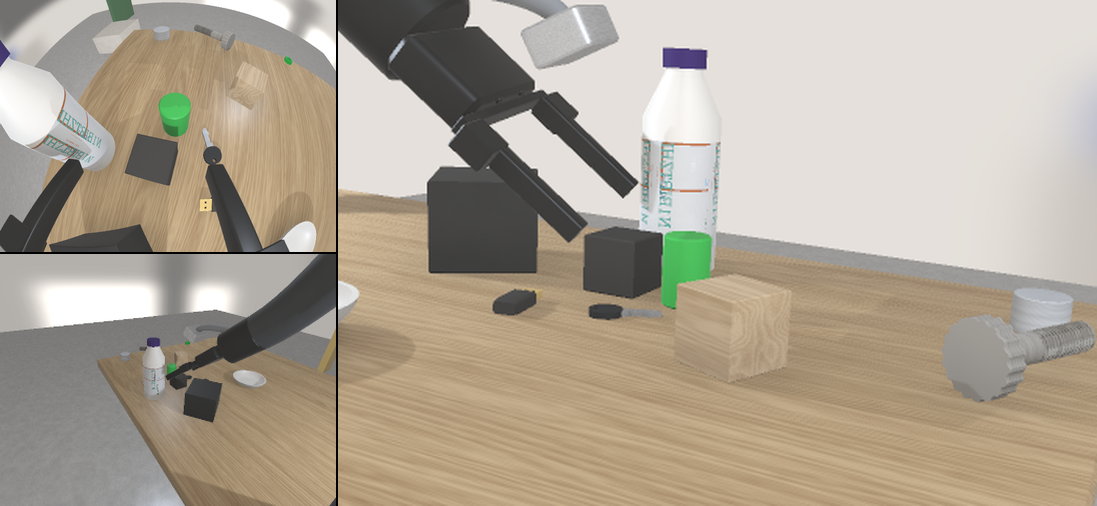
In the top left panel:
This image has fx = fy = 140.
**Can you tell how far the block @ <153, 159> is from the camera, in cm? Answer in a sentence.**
From where the picture was taken, the block @ <153, 159> is about 10.5cm away.

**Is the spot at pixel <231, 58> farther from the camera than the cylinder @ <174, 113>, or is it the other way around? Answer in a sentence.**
As for the spot at pixel <231, 58> and the cylinder @ <174, 113>, the farther away is the spot at pixel <231, 58>.

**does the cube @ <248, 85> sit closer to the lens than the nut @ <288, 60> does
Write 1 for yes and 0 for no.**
1

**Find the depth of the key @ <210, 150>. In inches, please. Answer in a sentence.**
Relative to the camera, the key @ <210, 150> sits at a depth of 5.4in.

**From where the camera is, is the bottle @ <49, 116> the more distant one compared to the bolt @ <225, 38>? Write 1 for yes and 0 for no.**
0

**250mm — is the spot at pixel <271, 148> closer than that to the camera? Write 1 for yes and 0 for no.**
1

